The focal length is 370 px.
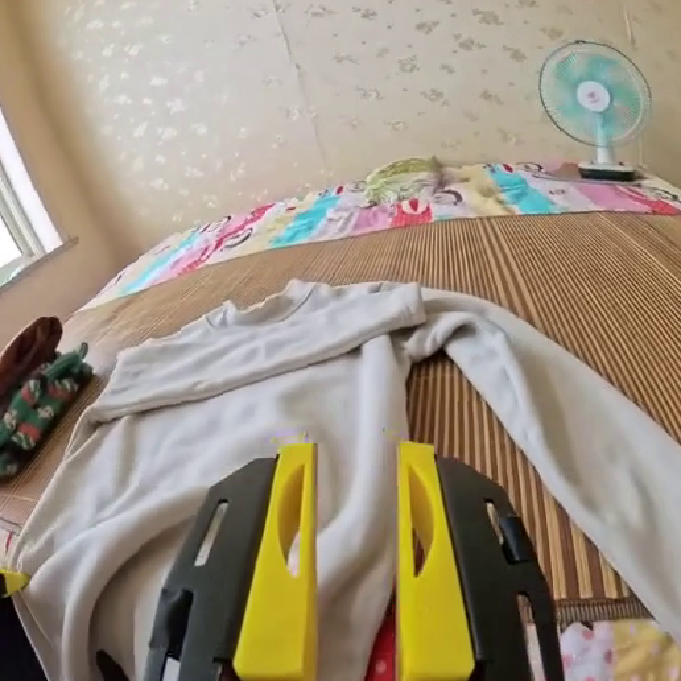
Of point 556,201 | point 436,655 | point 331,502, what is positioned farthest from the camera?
point 556,201

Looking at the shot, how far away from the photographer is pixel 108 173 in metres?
1.846

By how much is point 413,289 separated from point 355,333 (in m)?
0.099

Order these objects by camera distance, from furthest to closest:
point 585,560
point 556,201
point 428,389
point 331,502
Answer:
point 556,201 → point 428,389 → point 331,502 → point 585,560

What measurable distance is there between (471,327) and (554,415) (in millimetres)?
136

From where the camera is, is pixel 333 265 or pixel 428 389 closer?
pixel 428 389

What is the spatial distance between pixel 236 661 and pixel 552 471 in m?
0.264

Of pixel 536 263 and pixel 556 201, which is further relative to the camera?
pixel 556 201

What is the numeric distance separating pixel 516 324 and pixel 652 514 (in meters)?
0.261

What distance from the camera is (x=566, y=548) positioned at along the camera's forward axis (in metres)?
0.195

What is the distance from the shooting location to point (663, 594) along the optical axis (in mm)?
136

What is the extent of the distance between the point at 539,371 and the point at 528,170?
1.327 meters

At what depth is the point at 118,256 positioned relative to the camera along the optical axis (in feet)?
6.817

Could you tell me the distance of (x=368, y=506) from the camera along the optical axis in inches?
9.75

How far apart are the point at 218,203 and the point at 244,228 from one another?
1.851ft

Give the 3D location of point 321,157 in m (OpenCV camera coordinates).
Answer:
(-0.088, -0.844, 1.655)

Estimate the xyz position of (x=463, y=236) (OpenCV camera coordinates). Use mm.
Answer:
(256, -230, 775)

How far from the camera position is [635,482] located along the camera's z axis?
215 mm

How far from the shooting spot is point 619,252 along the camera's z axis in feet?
1.886

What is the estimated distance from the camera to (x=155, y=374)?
52.3cm

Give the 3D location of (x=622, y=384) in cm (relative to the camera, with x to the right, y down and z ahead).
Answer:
(28.3, 2.5, 31.1)

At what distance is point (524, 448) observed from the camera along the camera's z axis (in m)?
0.267
